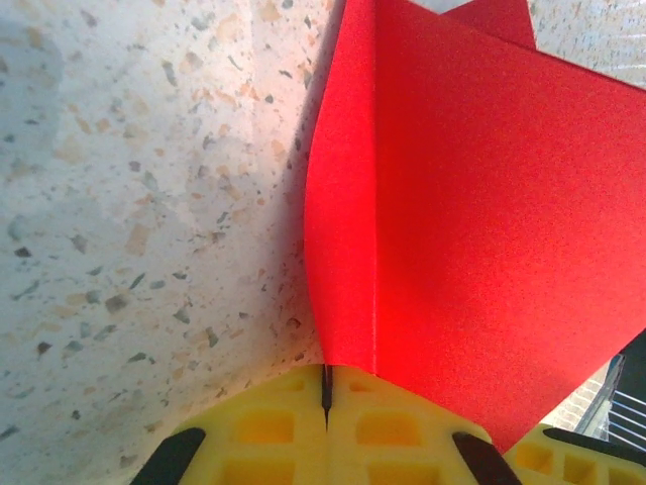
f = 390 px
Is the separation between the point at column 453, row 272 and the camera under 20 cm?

Yes

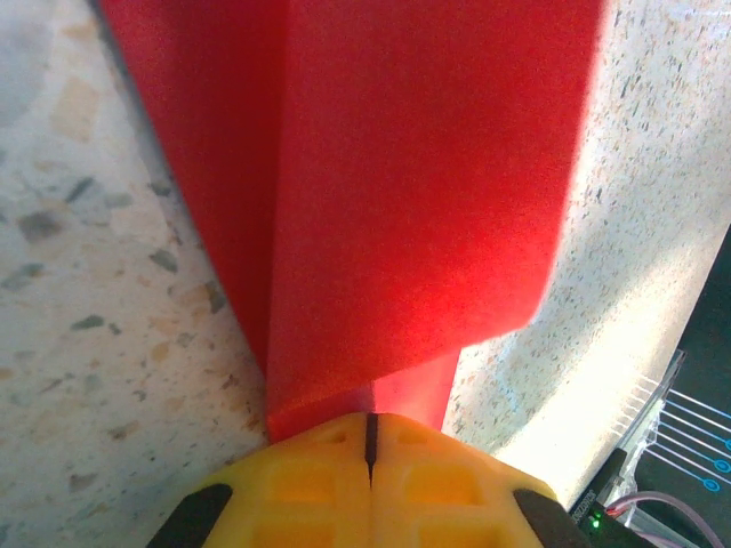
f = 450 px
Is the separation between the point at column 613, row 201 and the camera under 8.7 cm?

No

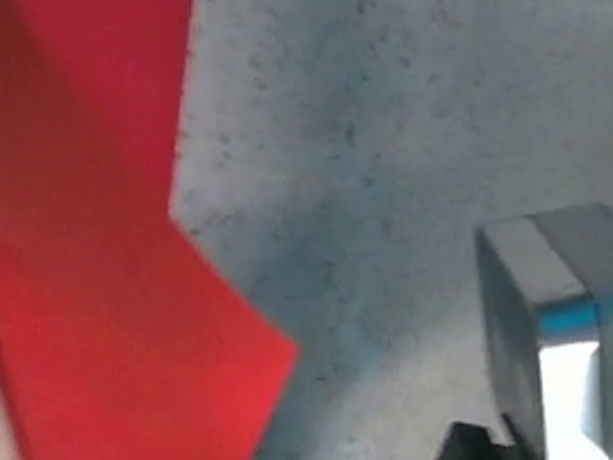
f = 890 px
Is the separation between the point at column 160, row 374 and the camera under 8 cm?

No

